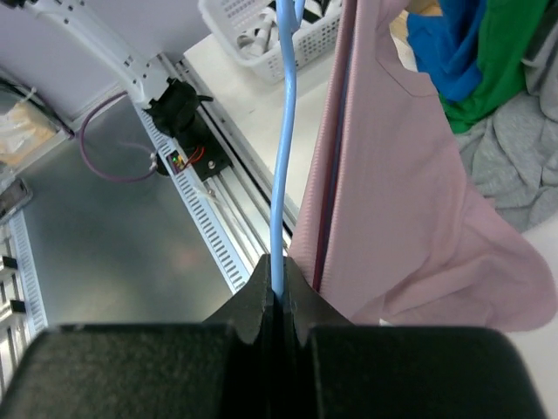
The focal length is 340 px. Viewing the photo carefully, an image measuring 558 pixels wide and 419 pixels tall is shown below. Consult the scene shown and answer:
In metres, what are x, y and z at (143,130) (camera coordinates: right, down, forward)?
(-0.312, -0.185, 0.762)

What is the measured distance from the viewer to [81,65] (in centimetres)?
76.4

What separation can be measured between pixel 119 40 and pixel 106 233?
364 millimetres

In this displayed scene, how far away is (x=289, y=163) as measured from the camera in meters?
0.623

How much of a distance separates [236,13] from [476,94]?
0.534m

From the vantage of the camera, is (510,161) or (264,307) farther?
(510,161)

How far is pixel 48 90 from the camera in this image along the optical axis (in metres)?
0.768

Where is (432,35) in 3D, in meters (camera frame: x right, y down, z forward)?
(0.249, -0.294, 0.559)

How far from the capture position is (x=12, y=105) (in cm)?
75.2

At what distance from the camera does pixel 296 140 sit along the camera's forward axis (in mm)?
637

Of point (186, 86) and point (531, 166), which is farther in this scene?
point (186, 86)

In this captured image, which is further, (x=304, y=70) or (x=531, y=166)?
(x=304, y=70)

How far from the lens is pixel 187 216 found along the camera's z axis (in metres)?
0.644

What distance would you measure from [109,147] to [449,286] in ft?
2.423

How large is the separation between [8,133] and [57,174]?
0.147m

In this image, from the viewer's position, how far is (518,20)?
1.207 feet

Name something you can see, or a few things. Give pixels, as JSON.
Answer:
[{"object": "blue wire", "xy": [283, 131]}]

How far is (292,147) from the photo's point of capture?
63.3cm
